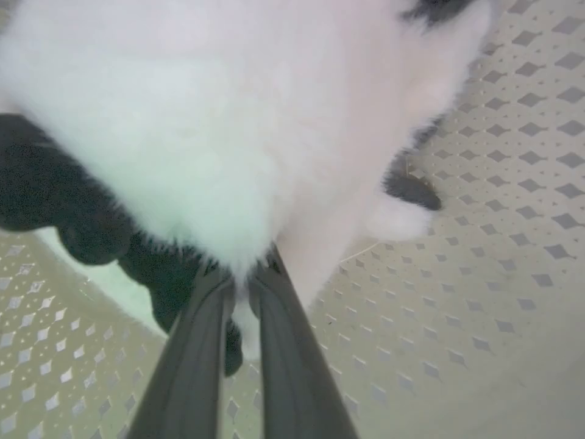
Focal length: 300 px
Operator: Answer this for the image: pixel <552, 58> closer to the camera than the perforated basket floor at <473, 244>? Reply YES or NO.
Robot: YES
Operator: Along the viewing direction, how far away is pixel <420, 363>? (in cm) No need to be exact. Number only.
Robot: 14
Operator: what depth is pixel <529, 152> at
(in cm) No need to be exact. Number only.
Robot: 15
